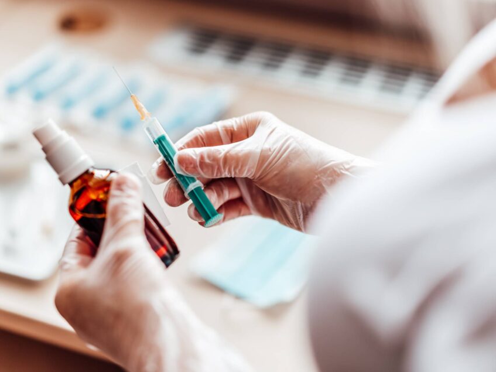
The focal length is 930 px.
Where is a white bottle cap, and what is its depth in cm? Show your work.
Pixel: (62, 152)
Endpoints: (42, 125), (79, 174)
Size in the image = √((79 - 42)² + (174 - 125)²) = 61 px
Actual size ≈ 3.9 cm
Distance = focal length · actual size / size in the image = 930 · 3.9 / 61 = 59.5 cm
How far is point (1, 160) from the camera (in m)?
0.917
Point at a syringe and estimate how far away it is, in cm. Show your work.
Pixel: (168, 156)
Endpoints: (113, 68), (215, 223)
Size in the image = √((215 - 113)² + (223 - 68)²) = 186 px
Actual size ≈ 12.9 cm
Distance = focal length · actual size / size in the image = 930 · 12.9 / 186 = 64.5 cm
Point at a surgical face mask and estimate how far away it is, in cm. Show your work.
Pixel: (257, 262)
Endpoints: (193, 262), (310, 260)
Size in the image = √((310 - 193)² + (262 - 260)²) = 117 px
Actual size ≈ 10.2 cm
Distance = focal length · actual size / size in the image = 930 · 10.2 / 117 = 81.1 cm
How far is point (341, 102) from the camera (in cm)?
102.0
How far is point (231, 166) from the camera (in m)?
0.666
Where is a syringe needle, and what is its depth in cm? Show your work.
Pixel: (135, 100)
Endpoints: (113, 67), (147, 118)
Size in the image = √((147 - 113)² + (118 - 67)²) = 61 px
Actual size ≈ 4.3 cm
Distance = focal length · actual size / size in the image = 930 · 4.3 / 61 = 65.6 cm
